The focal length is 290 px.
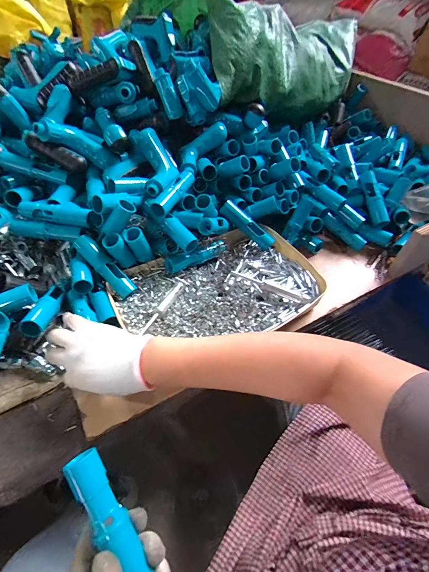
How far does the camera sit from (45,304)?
42.8 centimetres

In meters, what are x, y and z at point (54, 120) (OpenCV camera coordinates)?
(-0.294, -0.305, 0.533)

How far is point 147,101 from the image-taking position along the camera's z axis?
57.3 cm

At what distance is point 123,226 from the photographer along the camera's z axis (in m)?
0.465

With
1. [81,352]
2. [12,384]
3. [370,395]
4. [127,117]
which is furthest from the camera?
[127,117]

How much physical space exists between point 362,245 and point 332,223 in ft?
0.260

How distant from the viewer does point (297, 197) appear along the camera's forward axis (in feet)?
2.023

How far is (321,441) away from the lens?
19.33 inches

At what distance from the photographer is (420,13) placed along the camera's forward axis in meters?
1.882

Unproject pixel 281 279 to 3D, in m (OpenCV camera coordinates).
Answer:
(0.121, -0.011, 0.522)

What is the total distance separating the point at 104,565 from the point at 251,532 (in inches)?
11.77

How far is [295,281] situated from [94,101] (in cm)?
52.8

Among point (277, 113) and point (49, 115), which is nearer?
point (49, 115)

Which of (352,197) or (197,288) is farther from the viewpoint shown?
(352,197)

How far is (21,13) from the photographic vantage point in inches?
69.95

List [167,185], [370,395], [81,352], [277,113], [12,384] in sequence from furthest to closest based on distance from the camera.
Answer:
1. [277,113]
2. [167,185]
3. [12,384]
4. [81,352]
5. [370,395]

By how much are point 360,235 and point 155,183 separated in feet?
1.428

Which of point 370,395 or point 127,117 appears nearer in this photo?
point 370,395

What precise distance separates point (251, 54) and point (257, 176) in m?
0.225

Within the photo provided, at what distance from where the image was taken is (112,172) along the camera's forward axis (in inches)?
20.77

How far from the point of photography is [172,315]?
0.446 m

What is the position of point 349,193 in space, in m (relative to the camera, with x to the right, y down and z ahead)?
(0.297, -0.204, 0.637)

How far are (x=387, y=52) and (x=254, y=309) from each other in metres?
2.628
